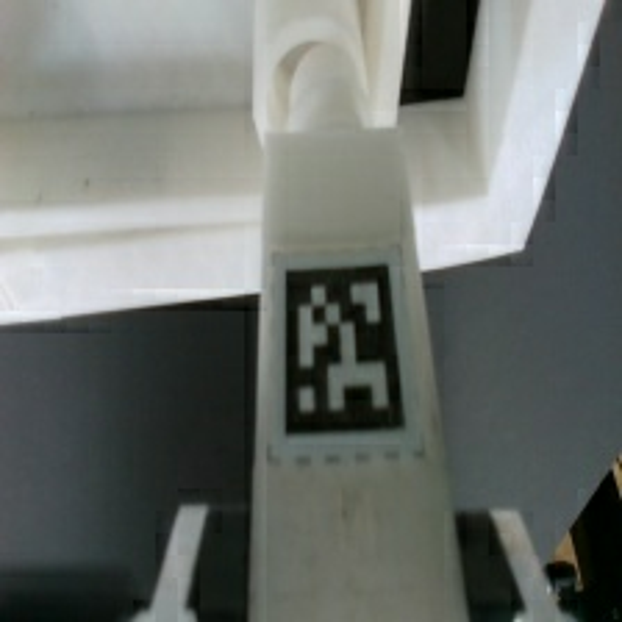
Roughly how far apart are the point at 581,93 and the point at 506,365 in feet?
0.357

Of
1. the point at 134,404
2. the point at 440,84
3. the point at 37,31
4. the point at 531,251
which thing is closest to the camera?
the point at 37,31

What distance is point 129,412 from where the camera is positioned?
0.250 metres

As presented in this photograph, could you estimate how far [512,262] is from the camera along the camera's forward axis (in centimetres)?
21.3

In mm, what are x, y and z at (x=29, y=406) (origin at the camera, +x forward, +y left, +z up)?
(240, 156, -31)

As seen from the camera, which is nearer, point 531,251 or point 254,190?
point 254,190

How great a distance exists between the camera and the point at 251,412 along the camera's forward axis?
0.852 feet

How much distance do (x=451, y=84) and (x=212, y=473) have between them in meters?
0.206

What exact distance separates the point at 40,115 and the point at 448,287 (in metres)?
0.177

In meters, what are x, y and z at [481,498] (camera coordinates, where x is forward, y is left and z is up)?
(0.344, -0.130, -0.085)

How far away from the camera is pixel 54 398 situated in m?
0.239

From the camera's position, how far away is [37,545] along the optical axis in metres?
0.325

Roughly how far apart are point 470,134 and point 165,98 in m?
0.108

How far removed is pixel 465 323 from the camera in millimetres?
234

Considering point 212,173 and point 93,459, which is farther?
point 93,459

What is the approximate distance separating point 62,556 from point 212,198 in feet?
0.924

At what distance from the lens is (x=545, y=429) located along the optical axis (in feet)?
0.974

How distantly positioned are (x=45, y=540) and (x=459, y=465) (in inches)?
11.86

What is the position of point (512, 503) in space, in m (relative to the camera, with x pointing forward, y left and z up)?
(0.352, -0.157, -0.089)

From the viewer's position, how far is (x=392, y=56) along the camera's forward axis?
4.83 inches

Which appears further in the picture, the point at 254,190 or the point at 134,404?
the point at 134,404

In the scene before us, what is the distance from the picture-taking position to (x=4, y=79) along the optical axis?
144mm

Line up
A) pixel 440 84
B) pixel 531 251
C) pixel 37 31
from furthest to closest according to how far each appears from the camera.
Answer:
pixel 531 251 > pixel 440 84 > pixel 37 31
